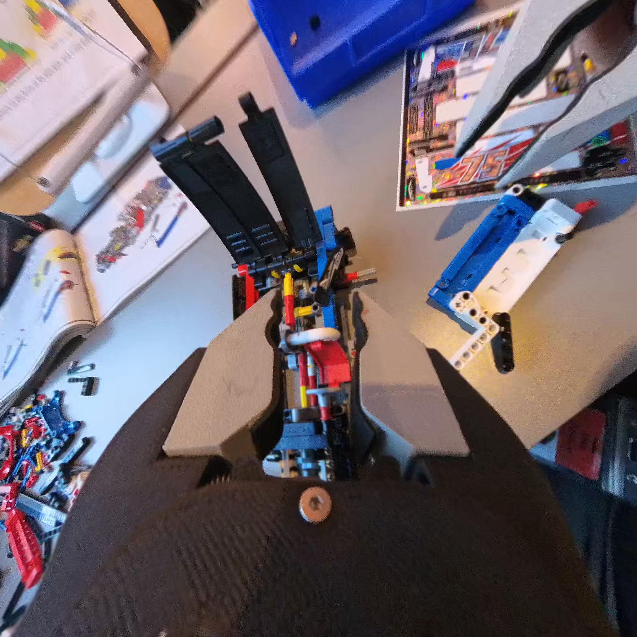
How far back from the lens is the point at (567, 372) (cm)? It's roughly 17.2 cm from the lens.
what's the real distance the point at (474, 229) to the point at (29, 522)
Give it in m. 0.574 m or so.
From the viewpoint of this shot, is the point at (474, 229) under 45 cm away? yep
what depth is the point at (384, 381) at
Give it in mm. 80 mm or so.
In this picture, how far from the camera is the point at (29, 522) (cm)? Close to 31.8 cm.
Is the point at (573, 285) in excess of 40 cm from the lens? nope
